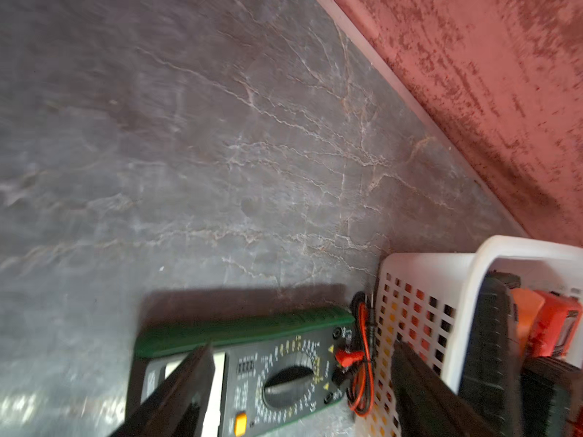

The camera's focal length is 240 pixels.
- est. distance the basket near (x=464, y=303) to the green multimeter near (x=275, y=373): 137mm
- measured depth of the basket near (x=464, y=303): 148mm
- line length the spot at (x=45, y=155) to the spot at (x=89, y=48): 57mm
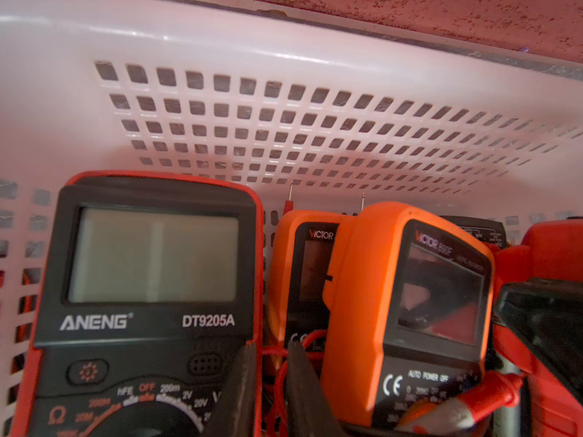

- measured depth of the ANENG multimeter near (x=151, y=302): 93mm
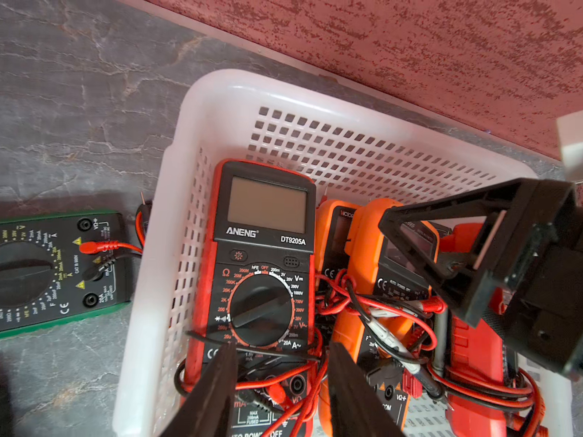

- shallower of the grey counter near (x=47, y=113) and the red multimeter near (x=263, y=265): The red multimeter
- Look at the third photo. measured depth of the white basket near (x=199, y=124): 160mm
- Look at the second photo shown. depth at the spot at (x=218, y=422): 60mm
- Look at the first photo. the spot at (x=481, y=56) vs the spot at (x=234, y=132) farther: The spot at (x=481, y=56)
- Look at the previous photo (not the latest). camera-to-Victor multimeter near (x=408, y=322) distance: 101mm
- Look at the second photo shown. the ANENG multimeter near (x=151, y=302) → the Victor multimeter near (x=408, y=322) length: 101mm
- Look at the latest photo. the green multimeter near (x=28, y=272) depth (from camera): 172mm
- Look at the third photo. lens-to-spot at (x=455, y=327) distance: 199mm
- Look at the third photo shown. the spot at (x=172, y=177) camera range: 147mm
